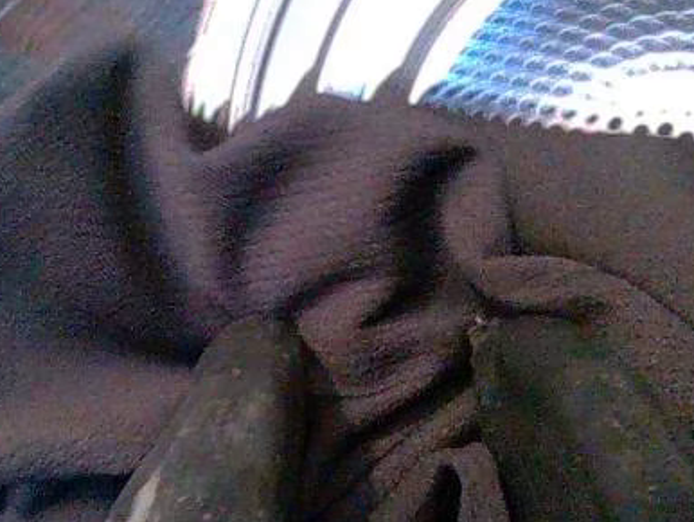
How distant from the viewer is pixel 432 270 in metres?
0.100

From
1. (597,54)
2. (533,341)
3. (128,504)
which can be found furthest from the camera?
(597,54)

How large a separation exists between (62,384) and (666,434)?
0.068 meters

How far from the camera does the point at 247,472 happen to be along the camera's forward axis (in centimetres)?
6.2

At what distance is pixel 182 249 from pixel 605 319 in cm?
5.5

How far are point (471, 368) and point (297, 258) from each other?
0.027m

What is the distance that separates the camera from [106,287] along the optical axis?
0.093 metres

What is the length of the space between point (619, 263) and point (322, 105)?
0.148 ft

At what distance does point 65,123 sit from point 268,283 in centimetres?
3.5

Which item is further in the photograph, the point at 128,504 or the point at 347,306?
the point at 347,306

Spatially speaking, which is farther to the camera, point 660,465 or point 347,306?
point 347,306

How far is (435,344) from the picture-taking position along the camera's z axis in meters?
0.096

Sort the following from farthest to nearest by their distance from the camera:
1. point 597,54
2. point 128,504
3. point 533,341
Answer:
point 597,54, point 533,341, point 128,504

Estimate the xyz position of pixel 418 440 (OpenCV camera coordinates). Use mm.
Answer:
(9, 23, 95)

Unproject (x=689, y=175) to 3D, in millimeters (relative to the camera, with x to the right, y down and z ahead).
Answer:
(48, -12, 109)

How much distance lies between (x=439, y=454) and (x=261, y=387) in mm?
30

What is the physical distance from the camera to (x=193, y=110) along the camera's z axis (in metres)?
0.105

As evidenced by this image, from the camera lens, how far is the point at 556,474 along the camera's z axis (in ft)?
0.241

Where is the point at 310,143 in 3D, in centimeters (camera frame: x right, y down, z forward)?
(-0.5, -1.6, 9.9)

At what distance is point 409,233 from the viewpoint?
98 millimetres

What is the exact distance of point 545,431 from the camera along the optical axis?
7.7cm

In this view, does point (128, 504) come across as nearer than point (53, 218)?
Yes

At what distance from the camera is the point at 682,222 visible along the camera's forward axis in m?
0.102
